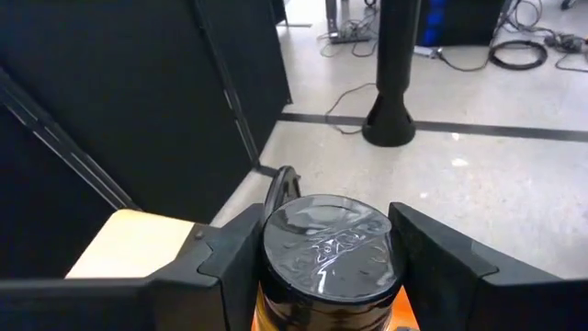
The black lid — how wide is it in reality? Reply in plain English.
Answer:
Width-wise, the black lid comes in at 3.8 cm.
